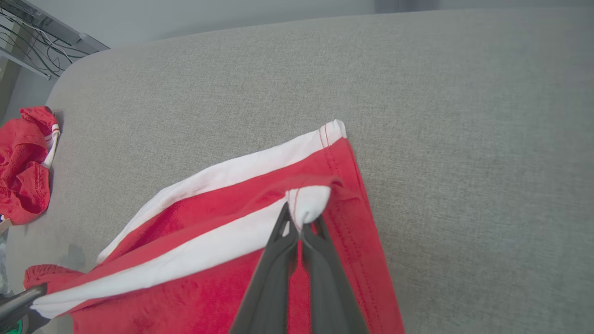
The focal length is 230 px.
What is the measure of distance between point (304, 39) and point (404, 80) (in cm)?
10.4

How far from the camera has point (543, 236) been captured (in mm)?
124

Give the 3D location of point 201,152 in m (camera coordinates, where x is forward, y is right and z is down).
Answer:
(0.243, -0.100, -0.036)

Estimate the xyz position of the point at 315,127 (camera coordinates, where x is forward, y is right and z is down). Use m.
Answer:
(0.198, 0.017, -0.051)

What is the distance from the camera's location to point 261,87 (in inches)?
9.28

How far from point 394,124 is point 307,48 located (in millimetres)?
118

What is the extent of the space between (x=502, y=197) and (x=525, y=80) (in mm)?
88

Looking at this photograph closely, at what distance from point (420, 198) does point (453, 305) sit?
0.220ft

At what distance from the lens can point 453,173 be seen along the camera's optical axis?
5.92 inches

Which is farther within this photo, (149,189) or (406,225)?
(149,189)

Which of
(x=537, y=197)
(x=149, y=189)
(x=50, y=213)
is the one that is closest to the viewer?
(x=537, y=197)

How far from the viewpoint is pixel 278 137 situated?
0.21 metres

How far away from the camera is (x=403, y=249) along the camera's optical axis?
0.494 ft

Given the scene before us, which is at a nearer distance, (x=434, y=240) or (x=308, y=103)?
(x=434, y=240)

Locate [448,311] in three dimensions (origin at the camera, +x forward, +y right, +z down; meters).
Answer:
(0.134, 0.091, 0.075)

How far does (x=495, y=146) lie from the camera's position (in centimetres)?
14.5

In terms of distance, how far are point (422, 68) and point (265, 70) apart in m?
0.15

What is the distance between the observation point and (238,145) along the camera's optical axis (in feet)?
0.74

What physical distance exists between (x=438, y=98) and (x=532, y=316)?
0.15 meters

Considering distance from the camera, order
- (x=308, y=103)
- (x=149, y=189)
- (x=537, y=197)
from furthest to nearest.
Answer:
1. (x=149, y=189)
2. (x=308, y=103)
3. (x=537, y=197)

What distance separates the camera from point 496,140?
14.6cm

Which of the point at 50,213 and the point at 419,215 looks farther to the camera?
the point at 50,213

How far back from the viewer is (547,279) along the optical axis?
4.69 inches
